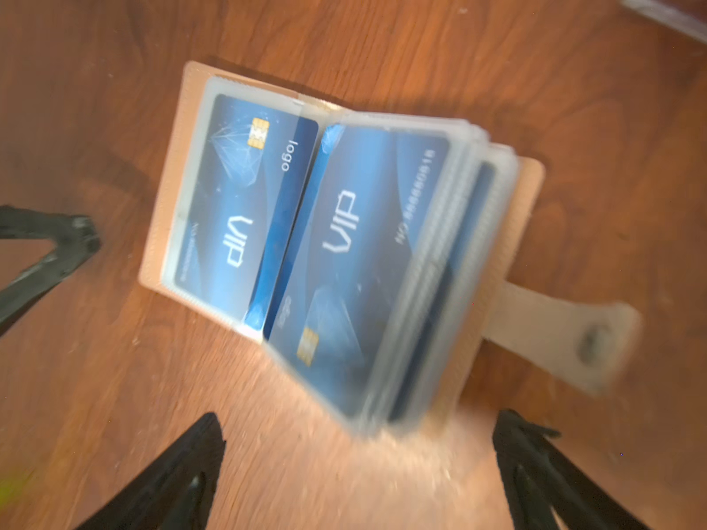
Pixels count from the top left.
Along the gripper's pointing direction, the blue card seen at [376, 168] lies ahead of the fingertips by 0.041 meters.
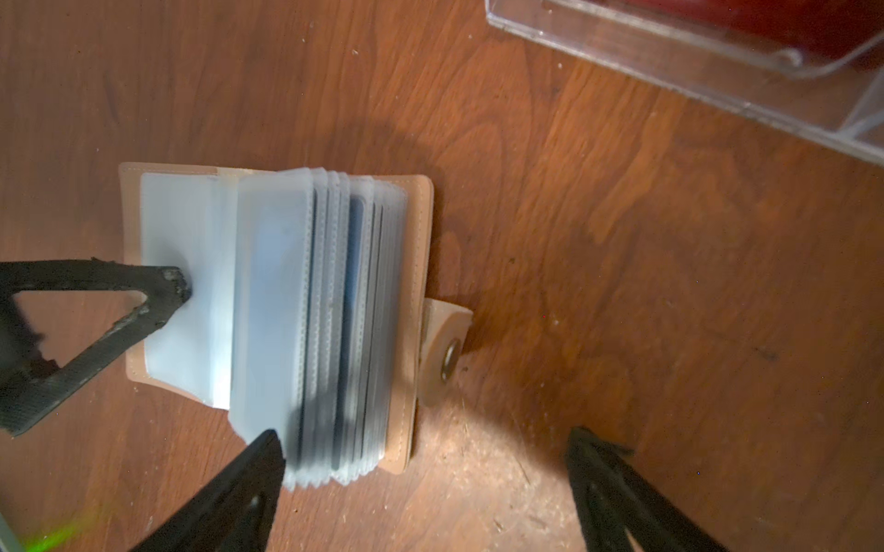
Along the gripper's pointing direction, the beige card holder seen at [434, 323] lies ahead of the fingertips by 0.028 meters.
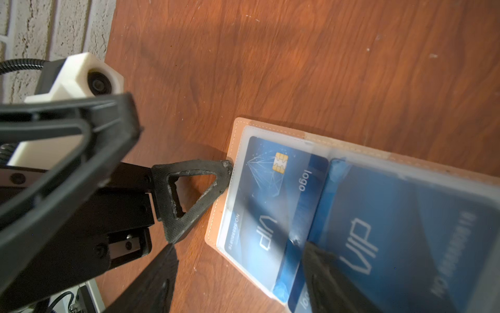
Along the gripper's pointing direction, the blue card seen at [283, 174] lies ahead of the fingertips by 0.035 meters.
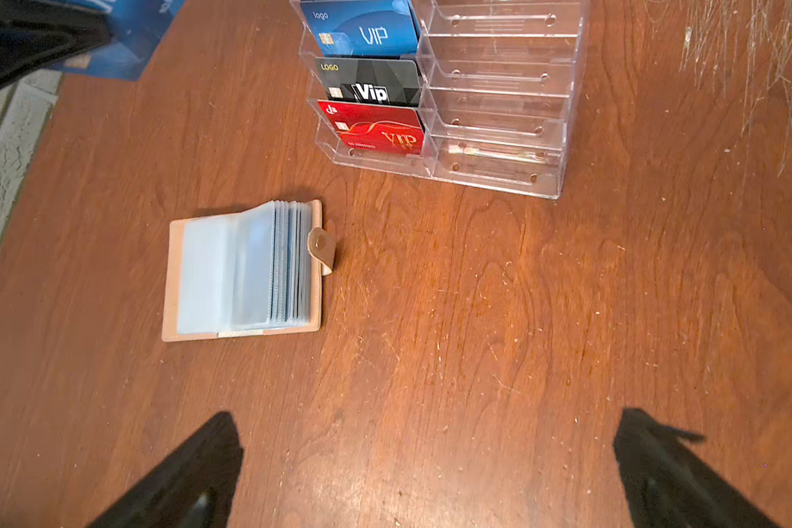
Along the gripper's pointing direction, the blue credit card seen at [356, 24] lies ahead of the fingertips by 0.238 meters.
